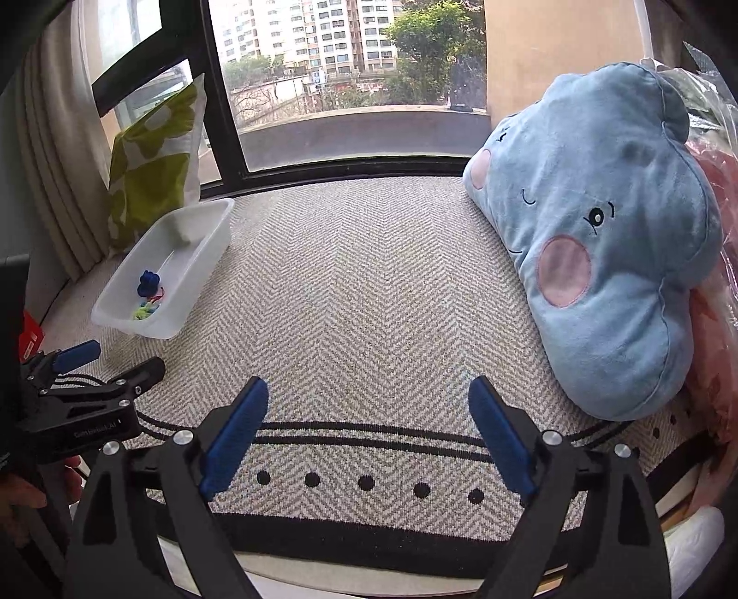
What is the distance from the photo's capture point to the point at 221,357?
1.000ft

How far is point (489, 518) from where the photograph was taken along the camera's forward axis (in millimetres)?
167

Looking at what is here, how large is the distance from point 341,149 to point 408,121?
17.6 cm

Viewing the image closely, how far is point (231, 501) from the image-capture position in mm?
193

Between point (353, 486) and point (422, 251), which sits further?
point (422, 251)

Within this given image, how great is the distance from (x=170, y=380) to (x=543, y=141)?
1.749ft

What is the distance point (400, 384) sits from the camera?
0.265m

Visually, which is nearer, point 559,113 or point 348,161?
point 559,113

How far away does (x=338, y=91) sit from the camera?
498 millimetres

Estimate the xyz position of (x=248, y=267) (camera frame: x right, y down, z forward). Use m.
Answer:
(-0.182, -0.060, 0.412)

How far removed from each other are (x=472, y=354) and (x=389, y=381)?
0.092m

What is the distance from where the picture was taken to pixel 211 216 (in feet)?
1.473

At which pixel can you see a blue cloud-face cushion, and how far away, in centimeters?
[600,258], 18.0 centimeters

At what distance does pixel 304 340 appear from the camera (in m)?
0.311

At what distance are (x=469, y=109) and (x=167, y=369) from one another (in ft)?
2.508

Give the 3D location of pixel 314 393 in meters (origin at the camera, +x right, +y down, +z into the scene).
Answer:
(-0.051, 0.086, 0.267)

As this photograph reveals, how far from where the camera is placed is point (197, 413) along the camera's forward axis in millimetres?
256

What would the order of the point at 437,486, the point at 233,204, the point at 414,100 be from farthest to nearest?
the point at 414,100
the point at 233,204
the point at 437,486
